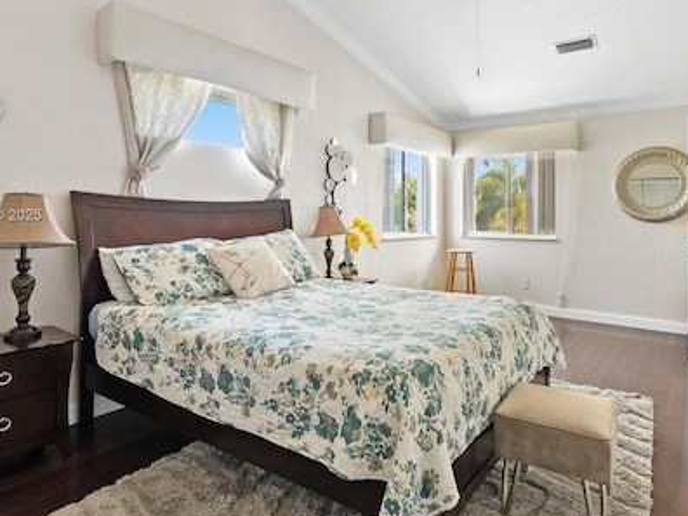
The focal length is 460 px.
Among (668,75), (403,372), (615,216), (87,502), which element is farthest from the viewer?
(615,216)

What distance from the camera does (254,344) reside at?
6.20ft

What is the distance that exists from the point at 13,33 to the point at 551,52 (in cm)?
401

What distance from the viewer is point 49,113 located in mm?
2675

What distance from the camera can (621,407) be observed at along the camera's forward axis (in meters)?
2.83

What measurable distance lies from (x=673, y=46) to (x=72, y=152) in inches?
181

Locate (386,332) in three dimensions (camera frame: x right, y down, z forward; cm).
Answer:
(19, 31, 199)

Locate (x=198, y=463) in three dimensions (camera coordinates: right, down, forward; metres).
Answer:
(-0.67, 0.96, 2.34)

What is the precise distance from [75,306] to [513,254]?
4.60 meters

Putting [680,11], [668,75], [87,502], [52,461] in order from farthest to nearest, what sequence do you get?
1. [668,75]
2. [680,11]
3. [52,461]
4. [87,502]

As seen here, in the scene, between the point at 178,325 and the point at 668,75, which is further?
the point at 668,75

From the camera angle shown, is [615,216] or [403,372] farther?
[615,216]

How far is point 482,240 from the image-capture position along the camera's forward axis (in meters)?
5.87

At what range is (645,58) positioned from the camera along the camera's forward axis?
149 inches

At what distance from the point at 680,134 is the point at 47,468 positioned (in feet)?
18.5

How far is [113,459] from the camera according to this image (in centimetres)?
245

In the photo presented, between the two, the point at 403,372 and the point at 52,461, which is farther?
the point at 52,461

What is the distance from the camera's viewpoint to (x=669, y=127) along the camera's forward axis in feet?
14.4

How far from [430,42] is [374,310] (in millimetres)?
2956

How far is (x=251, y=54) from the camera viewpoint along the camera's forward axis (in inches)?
133

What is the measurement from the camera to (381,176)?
16.3 ft

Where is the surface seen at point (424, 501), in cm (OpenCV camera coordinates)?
(25, 73, 145)

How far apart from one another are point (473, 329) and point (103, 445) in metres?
2.02
